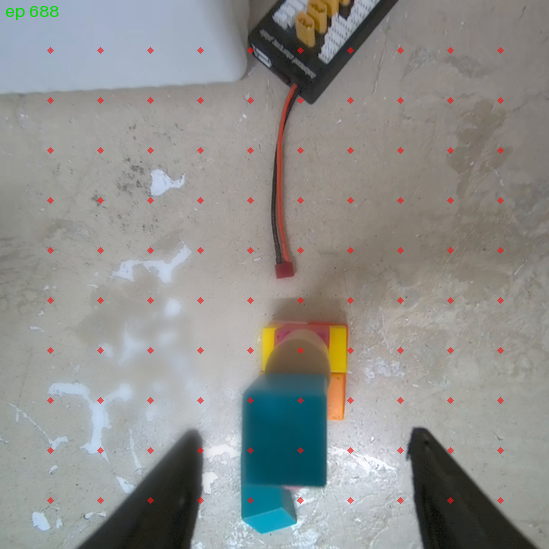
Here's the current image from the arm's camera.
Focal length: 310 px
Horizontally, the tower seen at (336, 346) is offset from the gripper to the right.
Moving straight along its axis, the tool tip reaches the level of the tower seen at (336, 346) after 11 centimeters.
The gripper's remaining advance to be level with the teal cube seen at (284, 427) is 1 centimeter.
